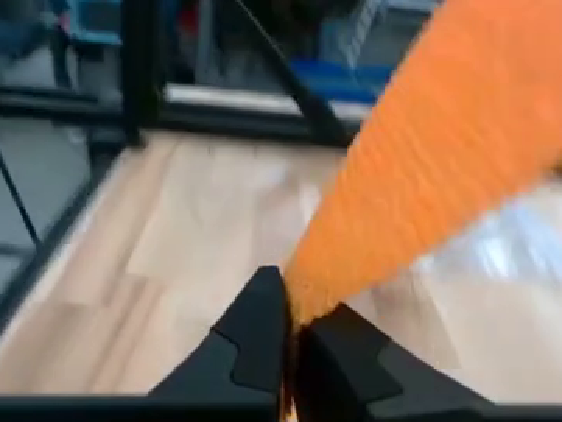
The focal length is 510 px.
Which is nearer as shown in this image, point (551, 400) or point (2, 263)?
point (551, 400)

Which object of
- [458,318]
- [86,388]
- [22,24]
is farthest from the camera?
[22,24]

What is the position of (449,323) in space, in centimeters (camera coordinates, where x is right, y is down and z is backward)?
(11.0, 7.4, -34.4)

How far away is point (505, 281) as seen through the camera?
1.298ft

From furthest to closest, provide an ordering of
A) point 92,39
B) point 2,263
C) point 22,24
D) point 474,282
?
point 22,24 → point 92,39 → point 2,263 → point 474,282

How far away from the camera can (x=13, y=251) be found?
5.272ft

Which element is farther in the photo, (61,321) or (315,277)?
(61,321)

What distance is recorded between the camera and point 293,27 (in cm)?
21.3

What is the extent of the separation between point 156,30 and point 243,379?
51.9 centimetres

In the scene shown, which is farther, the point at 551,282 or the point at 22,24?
the point at 22,24

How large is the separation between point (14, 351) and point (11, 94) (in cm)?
41.0

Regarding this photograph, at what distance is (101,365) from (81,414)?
0.857 feet

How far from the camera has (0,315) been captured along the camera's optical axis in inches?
11.40

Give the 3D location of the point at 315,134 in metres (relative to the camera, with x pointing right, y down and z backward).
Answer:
(0.037, -0.087, -0.577)

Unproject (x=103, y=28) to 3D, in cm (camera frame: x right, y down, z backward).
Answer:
(-74.5, -76.3, -204.0)

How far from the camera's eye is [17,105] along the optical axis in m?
0.555

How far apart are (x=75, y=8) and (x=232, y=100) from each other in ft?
5.627

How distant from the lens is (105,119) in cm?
55.4

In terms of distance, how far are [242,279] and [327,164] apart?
9.04 inches

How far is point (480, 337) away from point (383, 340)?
0.956ft

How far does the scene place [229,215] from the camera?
0.428 m

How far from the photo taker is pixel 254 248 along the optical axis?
0.391 m

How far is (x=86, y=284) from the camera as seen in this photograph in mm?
327
